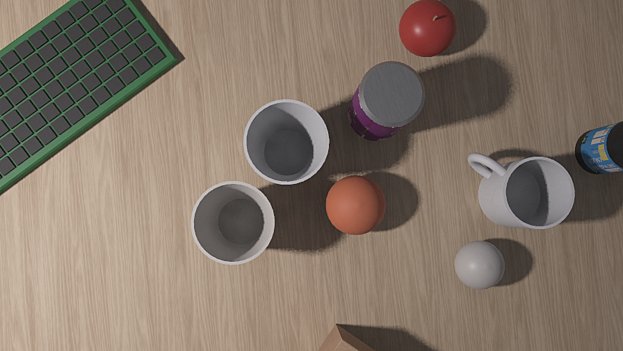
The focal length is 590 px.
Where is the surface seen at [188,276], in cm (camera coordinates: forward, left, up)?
(68.3, 14.2, -11.7)

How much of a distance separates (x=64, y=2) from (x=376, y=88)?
0.392 meters

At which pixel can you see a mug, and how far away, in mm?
(526, 191), 699 mm

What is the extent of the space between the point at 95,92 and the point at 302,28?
251 millimetres

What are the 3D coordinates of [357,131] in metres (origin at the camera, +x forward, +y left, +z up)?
(0.680, -0.053, 0.051)

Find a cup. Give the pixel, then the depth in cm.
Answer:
(286, 141), 69.3 cm

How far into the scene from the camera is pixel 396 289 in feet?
2.265

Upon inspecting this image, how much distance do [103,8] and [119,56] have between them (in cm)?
6.0

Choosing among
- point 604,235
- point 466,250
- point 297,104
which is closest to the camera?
point 297,104

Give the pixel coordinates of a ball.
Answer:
(355,205)

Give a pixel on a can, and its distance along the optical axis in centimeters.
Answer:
[386, 100], 58.0 centimeters

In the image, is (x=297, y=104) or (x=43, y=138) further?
(x=43, y=138)

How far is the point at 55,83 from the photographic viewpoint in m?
0.674

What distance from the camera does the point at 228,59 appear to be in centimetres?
70.0

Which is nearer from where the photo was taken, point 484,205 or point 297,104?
point 297,104

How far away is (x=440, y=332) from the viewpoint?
2.261 feet

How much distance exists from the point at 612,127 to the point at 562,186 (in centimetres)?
8.3

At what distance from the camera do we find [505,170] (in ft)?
2.071

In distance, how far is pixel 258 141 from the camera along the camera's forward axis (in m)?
0.648

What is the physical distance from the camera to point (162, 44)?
684 millimetres

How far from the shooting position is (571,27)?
28.26 inches
